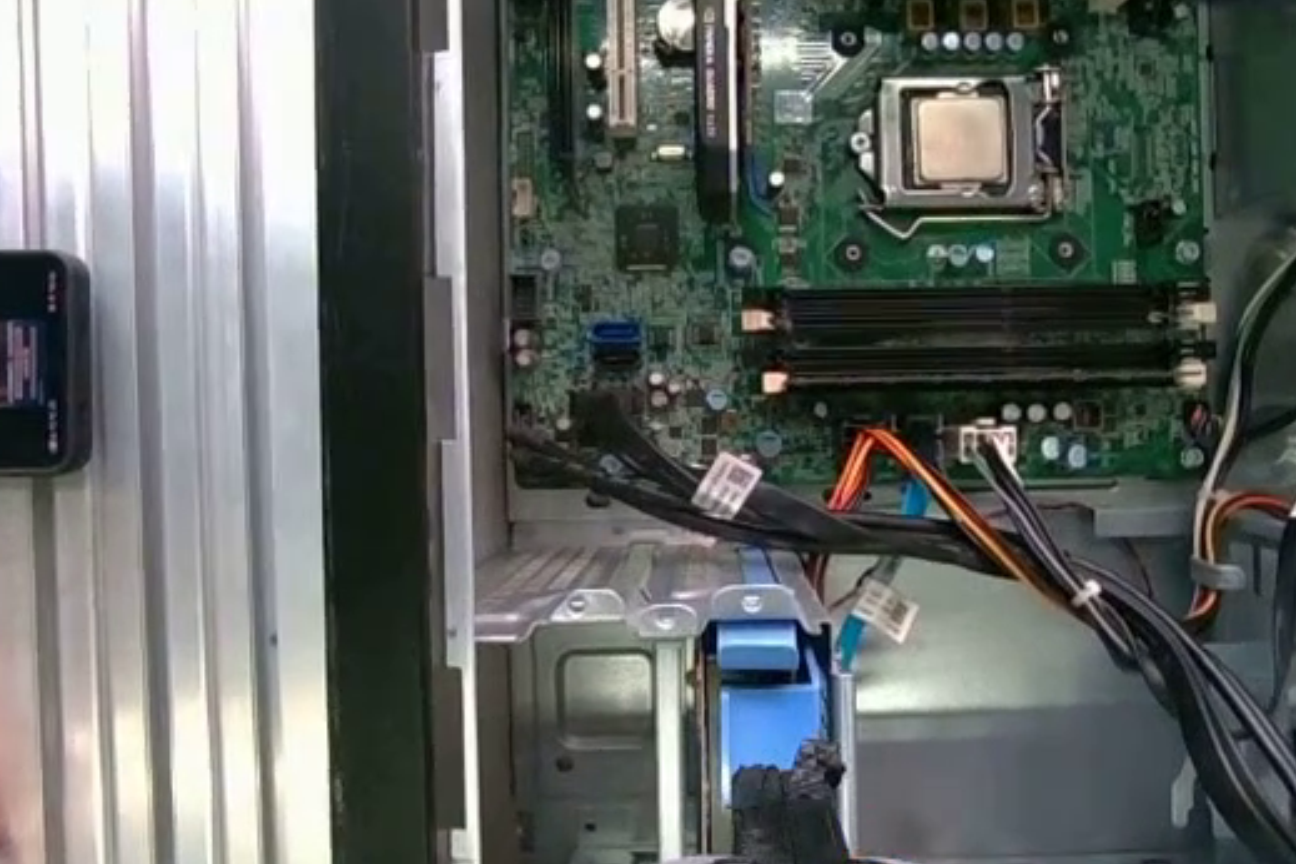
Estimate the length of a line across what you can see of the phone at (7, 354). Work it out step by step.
Actual size ≈ 7.9 cm
Edges: (7, 250), (7, 473)
Apparent size = 473 - 250 = 223 px
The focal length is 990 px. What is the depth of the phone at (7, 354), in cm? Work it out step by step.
Depth = focal length · actual size / apparent size = 990 · 7.9 / 223 = 35.1 cm
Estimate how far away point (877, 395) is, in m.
0.34
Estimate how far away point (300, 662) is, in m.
0.36
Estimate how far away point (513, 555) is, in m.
0.33
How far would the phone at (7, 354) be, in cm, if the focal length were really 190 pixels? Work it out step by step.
Depth = focal length · actual size / apparent size = 190 · 7.9 / 223 = 6.7 cm
